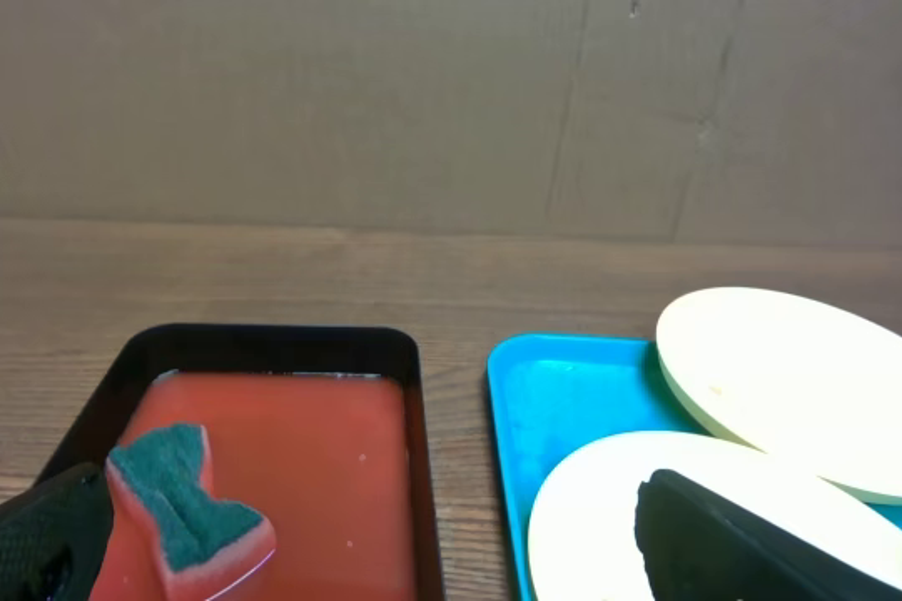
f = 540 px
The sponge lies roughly seventeen centimetres from the fingertips.
